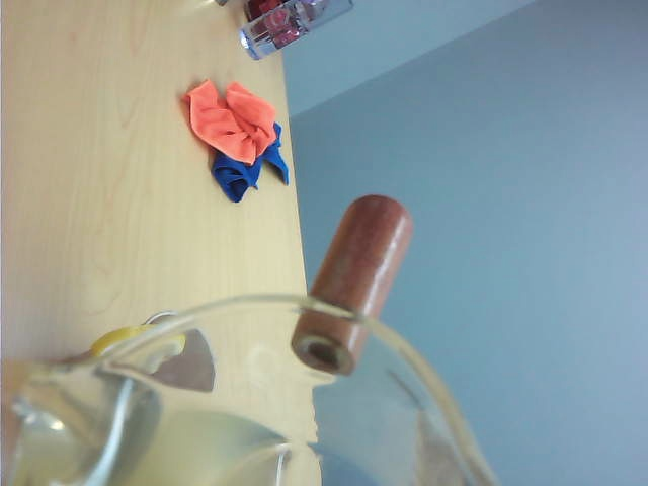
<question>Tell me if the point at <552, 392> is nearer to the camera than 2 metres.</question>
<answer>Yes</answer>
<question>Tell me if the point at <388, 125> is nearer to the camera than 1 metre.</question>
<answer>No</answer>
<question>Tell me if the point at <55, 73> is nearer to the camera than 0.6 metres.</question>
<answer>Yes</answer>
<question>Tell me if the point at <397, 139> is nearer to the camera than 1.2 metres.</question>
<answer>No</answer>
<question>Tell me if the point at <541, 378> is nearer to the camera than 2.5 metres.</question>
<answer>Yes</answer>
